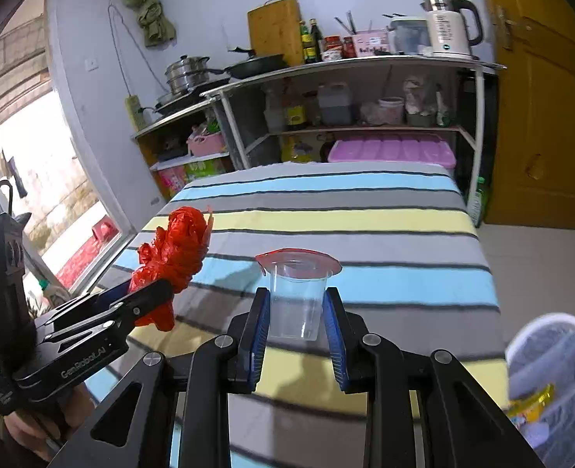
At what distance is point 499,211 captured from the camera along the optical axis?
2.519ft

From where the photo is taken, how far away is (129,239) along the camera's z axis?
128.2cm

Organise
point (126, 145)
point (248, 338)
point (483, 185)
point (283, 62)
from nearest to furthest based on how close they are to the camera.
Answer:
point (248, 338)
point (483, 185)
point (283, 62)
point (126, 145)

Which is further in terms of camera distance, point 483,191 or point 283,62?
point 283,62

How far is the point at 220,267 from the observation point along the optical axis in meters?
0.297

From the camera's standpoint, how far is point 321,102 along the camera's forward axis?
101.4 centimetres

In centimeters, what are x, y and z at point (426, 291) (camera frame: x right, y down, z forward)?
(13.2, 5.5, 19.6)

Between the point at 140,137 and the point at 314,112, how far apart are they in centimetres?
103.0

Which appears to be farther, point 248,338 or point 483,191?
point 483,191

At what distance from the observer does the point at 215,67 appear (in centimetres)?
118.5

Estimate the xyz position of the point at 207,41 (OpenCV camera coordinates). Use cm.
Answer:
(-51.2, -120.4, 107.9)

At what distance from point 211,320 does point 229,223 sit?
6.86 inches

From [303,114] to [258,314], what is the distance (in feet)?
3.904

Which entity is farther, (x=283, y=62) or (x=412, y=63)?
(x=283, y=62)

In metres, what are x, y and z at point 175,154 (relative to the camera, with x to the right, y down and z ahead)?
(-0.662, -0.467, 1.241)

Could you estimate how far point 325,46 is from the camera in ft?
2.906

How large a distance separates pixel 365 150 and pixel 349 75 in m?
0.451

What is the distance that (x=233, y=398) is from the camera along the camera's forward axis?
16.3 cm

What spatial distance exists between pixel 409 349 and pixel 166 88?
1.829 meters

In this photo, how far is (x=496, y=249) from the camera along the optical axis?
728 millimetres

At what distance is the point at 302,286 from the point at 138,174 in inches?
59.70

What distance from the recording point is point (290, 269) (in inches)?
4.59

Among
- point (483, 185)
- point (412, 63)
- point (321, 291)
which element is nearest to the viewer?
point (321, 291)
